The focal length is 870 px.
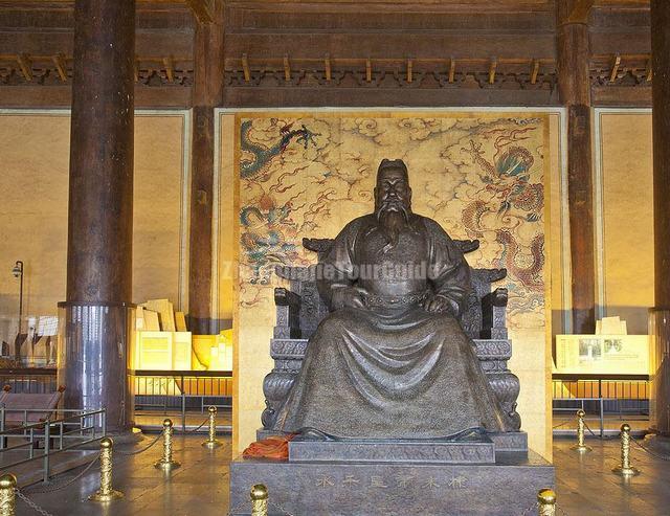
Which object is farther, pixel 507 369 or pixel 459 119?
pixel 459 119

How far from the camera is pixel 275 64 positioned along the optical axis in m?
11.9

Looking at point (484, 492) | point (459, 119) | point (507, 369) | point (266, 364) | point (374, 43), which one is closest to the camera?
point (484, 492)

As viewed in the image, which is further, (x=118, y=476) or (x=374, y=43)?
(x=374, y=43)

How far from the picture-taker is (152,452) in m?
7.02

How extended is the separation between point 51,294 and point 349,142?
17.9ft

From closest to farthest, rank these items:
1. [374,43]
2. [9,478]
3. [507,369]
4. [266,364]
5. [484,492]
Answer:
[9,478] → [484,492] → [507,369] → [266,364] → [374,43]

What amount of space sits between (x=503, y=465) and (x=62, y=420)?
3.55 m

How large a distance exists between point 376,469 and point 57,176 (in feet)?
30.4

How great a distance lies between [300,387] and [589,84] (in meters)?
8.58

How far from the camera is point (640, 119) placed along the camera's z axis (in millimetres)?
12039

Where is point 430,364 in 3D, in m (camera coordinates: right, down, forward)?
(0.51, 0.57, 4.60)

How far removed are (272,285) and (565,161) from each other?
6.52 meters

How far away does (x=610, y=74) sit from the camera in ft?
39.1

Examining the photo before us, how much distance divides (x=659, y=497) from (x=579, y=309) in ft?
21.5

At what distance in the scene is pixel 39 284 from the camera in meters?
12.1

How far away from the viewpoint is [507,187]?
7.46 metres

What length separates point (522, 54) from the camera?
11.7 metres

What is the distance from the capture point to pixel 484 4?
466 inches

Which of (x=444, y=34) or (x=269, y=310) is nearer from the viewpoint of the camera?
(x=269, y=310)

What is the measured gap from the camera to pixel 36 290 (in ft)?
39.5

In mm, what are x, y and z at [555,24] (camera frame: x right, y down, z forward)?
(3020, -3200, 11891)

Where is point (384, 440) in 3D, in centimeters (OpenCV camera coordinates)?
(25, 93, 443)
